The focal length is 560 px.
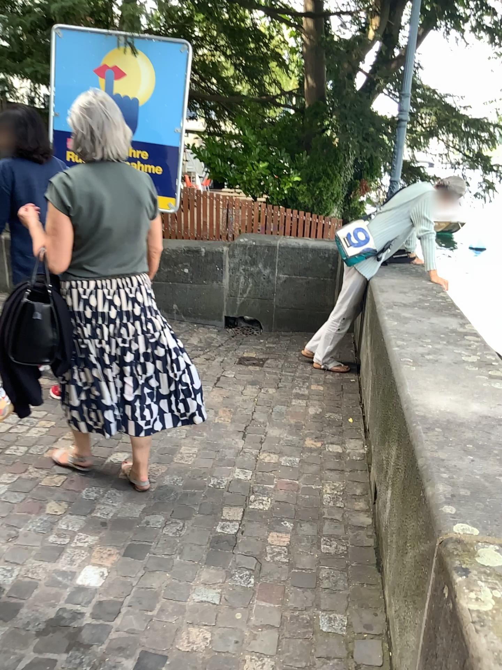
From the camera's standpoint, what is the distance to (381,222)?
3.69 meters

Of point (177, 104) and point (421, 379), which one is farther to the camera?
point (177, 104)

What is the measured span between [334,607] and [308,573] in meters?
0.18

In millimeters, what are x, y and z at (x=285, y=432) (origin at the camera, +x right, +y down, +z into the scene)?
(197, 584, 3129)

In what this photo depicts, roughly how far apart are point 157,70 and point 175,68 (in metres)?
0.14

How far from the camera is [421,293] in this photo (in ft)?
10.8

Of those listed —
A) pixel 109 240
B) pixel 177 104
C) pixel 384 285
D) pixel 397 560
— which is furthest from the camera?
pixel 177 104

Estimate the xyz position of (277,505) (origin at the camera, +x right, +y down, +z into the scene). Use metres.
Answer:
(0.12, 0.77, 2.44)

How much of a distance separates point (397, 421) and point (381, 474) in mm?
232

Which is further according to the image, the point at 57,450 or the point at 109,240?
the point at 57,450

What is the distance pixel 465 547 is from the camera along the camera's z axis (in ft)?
3.74

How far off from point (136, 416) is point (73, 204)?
0.94 meters

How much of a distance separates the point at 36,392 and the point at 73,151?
0.95m

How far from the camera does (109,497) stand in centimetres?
243

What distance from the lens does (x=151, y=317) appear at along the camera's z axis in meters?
2.35

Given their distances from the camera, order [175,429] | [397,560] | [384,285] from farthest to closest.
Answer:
[384,285]
[175,429]
[397,560]

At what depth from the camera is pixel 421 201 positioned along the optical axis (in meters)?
3.61

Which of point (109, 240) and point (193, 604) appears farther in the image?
point (109, 240)

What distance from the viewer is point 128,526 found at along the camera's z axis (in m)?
2.24

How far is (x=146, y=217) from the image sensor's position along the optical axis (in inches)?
87.2

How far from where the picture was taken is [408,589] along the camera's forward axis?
1.82 metres

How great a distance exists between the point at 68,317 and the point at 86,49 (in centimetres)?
293

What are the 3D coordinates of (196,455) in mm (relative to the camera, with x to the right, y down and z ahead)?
(-273, 647, 2828)
